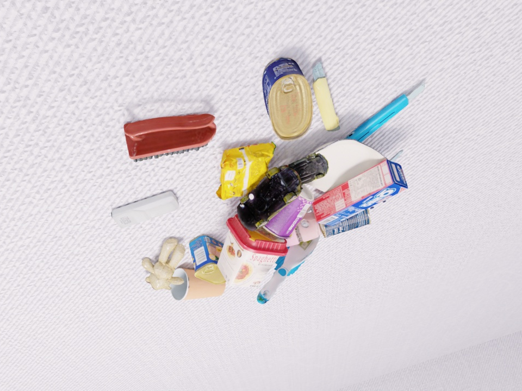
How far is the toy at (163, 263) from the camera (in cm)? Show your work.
Edges: (169, 237), (169, 289)
Actual span across the view ≈ 11.8 cm
Span in pixels = 289 - 237 = 52 px
Focal length ≈ 500 px
Depth = focal length · actual span / span in pixels = 500 · 11.8 / 52 = 113.5 cm
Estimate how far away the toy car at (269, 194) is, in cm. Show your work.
Edges: (239, 221), (296, 171)
Actual span across the view ≈ 14.3 cm
Span in pixels = √((296 - 239)² + (221 - 171)²) = 76 px
Depth = focal length · actual span / span in pixels = 500 · 14.3 / 76 = 94.1 cm
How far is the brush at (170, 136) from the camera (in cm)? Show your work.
Edges: (126, 142), (215, 125)
Actual span across the view ≈ 14.6 cm
Span in pixels = √((215 - 126)² + (142 - 125)²) = 91 px
Depth = focal length · actual span / span in pixels = 500 · 14.6 / 91 = 80.2 cm
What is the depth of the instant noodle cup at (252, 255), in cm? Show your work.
Edges: (226, 222), (286, 254)
Actual span across the view ≈ 14.0 cm
Span in pixels = √((286 - 226)² + (254 - 222)²) = 68 px
Depth = focal length · actual span / span in pixels = 500 · 14.0 / 68 = 102.9 cm
